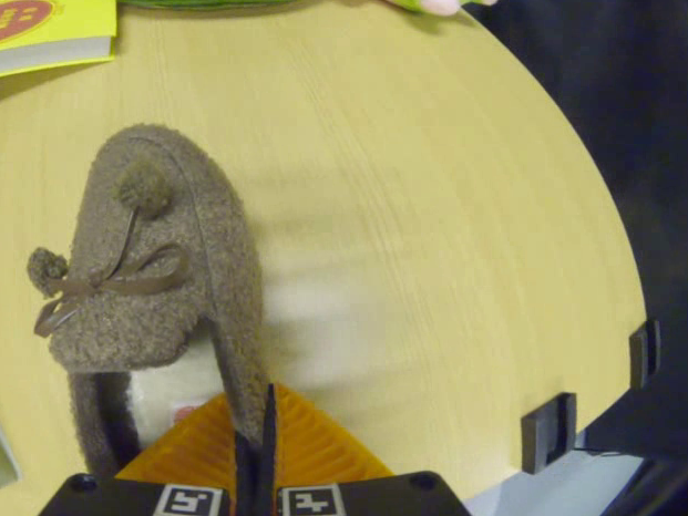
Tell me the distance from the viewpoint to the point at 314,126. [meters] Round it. 0.30
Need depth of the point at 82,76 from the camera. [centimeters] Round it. 27
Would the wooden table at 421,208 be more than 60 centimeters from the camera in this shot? no
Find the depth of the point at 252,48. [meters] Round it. 0.32
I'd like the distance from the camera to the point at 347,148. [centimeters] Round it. 30
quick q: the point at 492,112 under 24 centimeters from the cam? no
